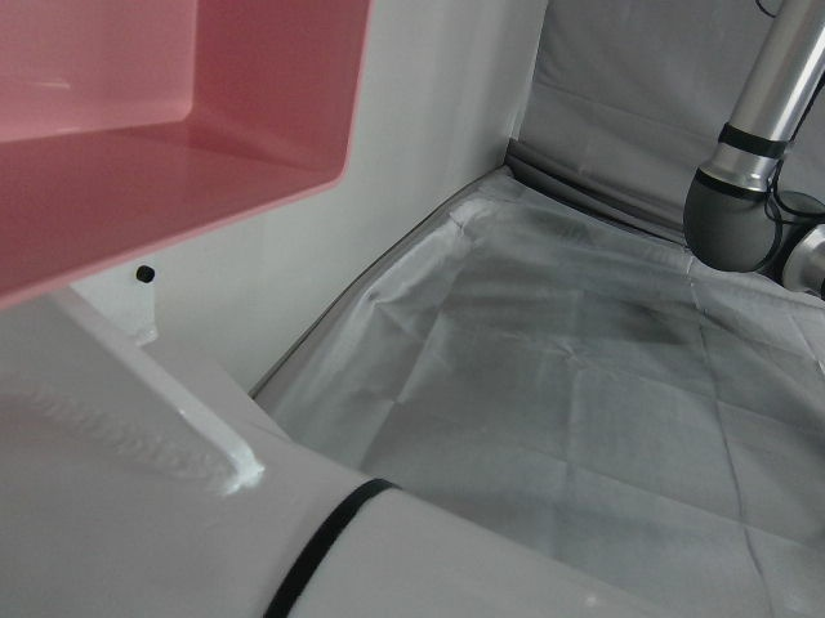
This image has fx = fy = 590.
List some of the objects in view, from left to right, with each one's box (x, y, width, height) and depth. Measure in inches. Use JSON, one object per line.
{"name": "pink plastic bin", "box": [0, 0, 370, 306], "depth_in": 12.2}
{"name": "gray fabric sheet", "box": [258, 170, 567, 448], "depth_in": 27.5}
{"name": "gray fabric sheet", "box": [512, 0, 313, 230], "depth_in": 48.0}

